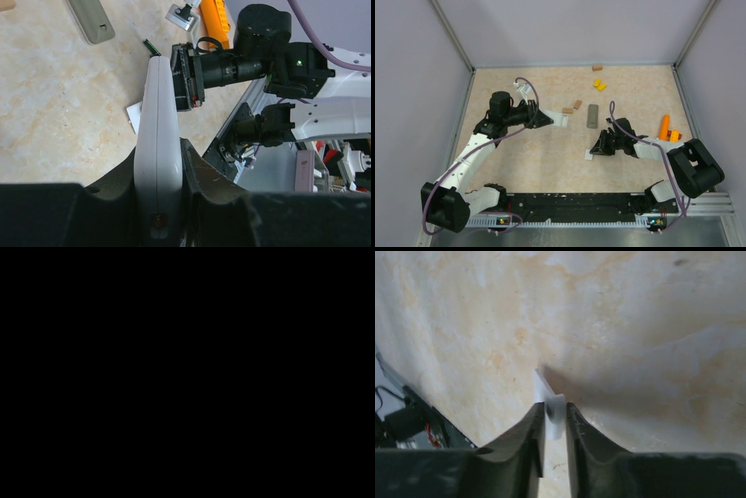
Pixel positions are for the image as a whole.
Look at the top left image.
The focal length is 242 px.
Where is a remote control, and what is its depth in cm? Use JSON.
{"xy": [88, 13], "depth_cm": 35.9}
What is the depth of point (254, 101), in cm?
72.5
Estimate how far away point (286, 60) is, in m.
0.35
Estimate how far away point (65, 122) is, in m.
0.33
